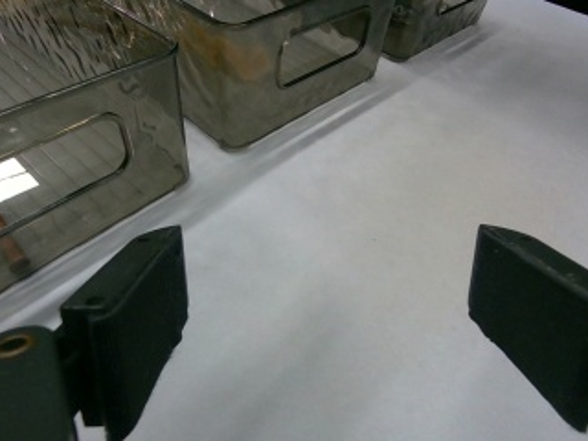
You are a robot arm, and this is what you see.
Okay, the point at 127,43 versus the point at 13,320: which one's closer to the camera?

The point at 13,320.

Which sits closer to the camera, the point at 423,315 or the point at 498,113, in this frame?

The point at 423,315.

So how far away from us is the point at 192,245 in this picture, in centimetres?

Around 19.4 centimetres.

